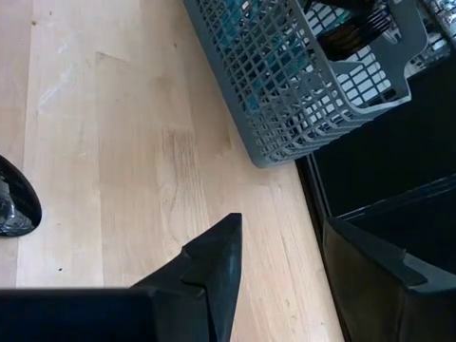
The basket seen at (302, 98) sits 8.7in from the gripper's fingertips.
